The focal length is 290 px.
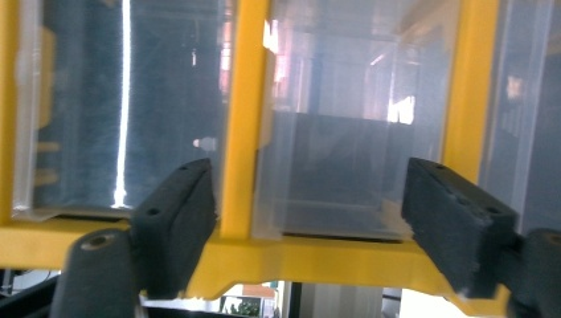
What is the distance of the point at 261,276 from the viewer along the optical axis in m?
0.109

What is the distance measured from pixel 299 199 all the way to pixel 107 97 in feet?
0.306

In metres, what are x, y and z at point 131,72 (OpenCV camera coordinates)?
(-0.064, -0.037, 0.123)

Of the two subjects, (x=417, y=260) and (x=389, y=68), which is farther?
(x=389, y=68)

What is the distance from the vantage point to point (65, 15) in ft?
0.395

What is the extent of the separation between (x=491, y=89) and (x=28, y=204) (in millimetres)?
193

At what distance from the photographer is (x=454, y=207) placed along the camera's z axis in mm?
76

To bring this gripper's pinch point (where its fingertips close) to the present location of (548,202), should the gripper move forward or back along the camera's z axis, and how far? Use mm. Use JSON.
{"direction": "forward", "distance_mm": 23}

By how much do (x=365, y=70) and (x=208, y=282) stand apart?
4.13 inches

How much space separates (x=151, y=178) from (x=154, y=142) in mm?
23

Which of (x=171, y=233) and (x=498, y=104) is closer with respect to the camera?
(x=171, y=233)

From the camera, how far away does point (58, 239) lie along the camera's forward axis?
108 millimetres

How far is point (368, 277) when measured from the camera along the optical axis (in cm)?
11.3

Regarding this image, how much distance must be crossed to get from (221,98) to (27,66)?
77mm

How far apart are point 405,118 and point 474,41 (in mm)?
38

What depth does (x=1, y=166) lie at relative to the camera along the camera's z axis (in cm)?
10.9

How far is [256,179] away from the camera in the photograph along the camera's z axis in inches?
4.46

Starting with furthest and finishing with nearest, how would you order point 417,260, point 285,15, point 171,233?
point 285,15 > point 417,260 > point 171,233

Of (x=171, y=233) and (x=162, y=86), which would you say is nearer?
(x=171, y=233)

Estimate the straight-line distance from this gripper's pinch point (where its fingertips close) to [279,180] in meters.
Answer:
0.010

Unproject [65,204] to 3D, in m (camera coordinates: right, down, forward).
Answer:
(-0.092, 0.019, 0.121)

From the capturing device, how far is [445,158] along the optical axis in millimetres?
104

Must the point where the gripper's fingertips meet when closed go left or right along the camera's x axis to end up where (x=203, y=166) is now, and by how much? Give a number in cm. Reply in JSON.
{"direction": "left", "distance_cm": 3.4}

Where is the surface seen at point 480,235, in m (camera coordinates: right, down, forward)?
(0.048, 0.018, 0.068)

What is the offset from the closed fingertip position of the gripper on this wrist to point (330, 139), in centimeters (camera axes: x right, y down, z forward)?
(1.2, -1.6, 1.1)

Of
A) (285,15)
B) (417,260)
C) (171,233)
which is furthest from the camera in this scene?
(285,15)

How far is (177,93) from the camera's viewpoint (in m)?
0.123
